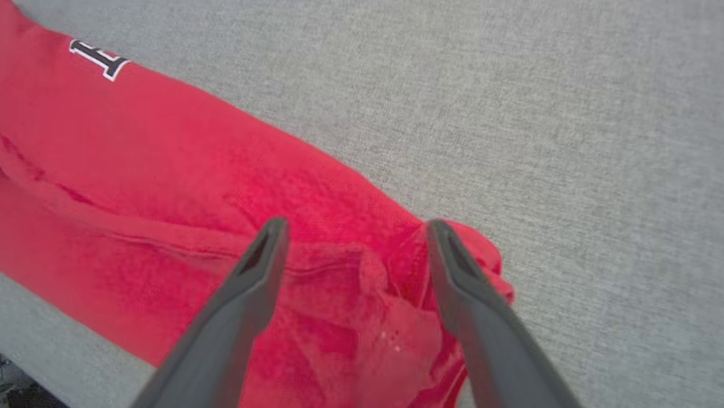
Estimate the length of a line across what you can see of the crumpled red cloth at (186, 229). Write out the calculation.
Real size: about 13.3 cm
Opposite edges: (117, 345), (255, 118)
Size in pixels = sqrt((255 - 117)^2 + (345 - 118)^2) = 266 px
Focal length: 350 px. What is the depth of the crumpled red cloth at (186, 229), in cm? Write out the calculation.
Depth = focal length * real size / size in pixels = 350 * 13.3 / 266 = 17.5 cm
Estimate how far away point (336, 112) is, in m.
0.180
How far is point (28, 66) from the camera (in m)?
0.222
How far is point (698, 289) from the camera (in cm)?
12.7
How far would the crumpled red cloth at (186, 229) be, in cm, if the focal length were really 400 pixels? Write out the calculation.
Depth = focal length * real size / size in pixels = 400 * 13.3 / 266 = 20.0 cm
